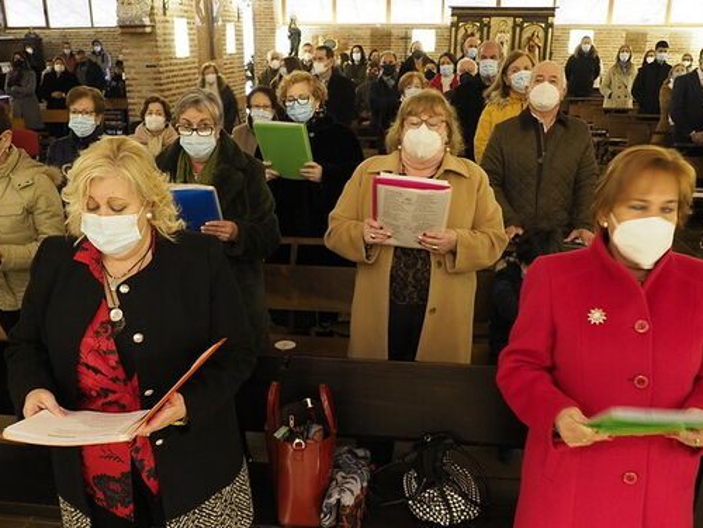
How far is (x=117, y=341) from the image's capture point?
75.0 inches

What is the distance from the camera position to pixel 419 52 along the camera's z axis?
12.6 m

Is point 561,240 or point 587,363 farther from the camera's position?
point 561,240

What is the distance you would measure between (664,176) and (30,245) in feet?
8.58

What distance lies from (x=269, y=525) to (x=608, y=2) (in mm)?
21366

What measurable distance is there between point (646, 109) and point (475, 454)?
11.0 meters

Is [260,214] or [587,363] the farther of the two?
[260,214]

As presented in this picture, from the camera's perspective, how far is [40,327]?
1977 millimetres

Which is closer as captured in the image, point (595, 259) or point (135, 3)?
point (595, 259)

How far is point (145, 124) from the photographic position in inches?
225

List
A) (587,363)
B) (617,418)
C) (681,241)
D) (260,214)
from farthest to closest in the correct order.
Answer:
(681,241) > (260,214) > (587,363) > (617,418)

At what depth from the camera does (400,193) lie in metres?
2.71

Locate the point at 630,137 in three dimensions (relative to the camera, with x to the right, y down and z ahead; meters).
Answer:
(3.76, -1.71, 9.67)

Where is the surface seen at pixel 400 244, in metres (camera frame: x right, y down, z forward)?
(0.20, -0.08, 2.87)

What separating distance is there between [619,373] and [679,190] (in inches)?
19.1

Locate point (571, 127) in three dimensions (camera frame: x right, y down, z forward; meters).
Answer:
(1.17, -0.73, 3.82)

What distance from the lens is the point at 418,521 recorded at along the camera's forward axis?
260cm

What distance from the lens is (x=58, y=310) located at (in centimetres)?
192

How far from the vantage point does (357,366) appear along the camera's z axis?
2.73 metres

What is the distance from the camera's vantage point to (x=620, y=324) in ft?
5.91

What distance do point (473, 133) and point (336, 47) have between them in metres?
15.0

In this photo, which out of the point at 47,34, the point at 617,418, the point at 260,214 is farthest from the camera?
the point at 47,34

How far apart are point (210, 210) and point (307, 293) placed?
126 cm
